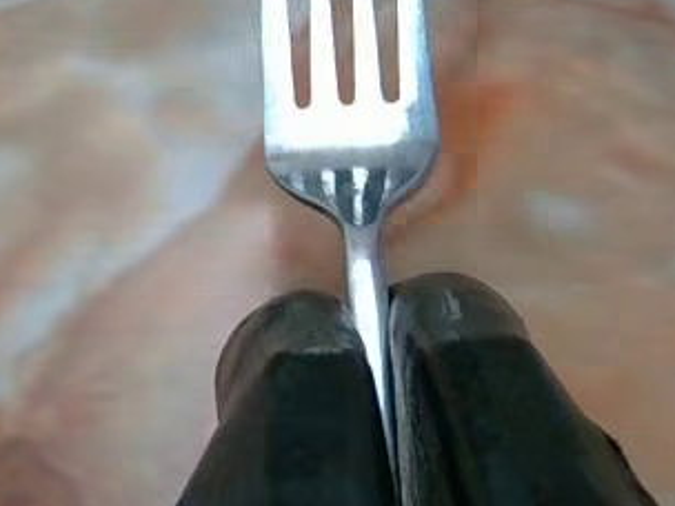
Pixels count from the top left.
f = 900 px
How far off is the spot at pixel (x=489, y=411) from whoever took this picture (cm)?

6.9 centimetres

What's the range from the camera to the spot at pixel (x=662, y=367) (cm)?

15.5 centimetres

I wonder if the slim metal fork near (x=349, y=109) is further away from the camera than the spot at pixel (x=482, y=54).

nope

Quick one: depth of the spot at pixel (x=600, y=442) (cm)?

6.9 centimetres

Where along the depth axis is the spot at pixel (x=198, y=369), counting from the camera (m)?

0.147 metres

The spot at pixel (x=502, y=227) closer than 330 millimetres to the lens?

yep

